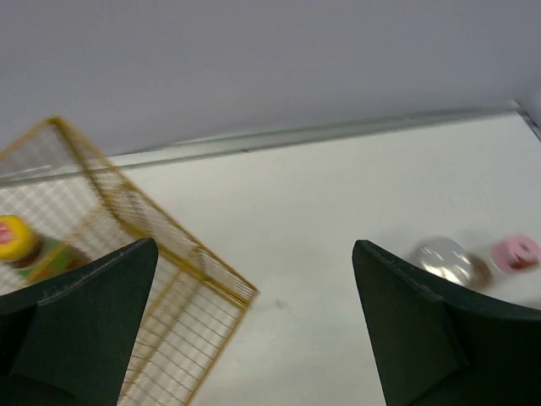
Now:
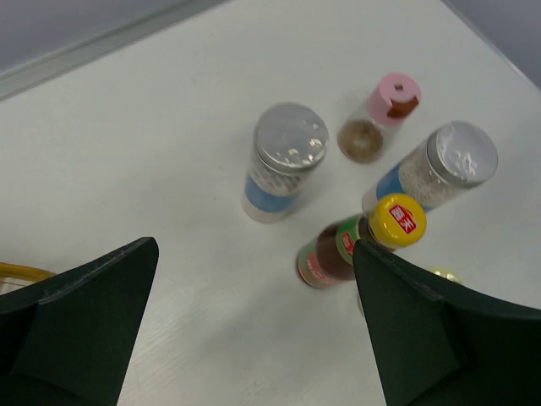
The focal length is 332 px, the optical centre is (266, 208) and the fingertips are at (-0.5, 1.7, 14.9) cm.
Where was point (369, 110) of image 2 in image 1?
[493, 255]
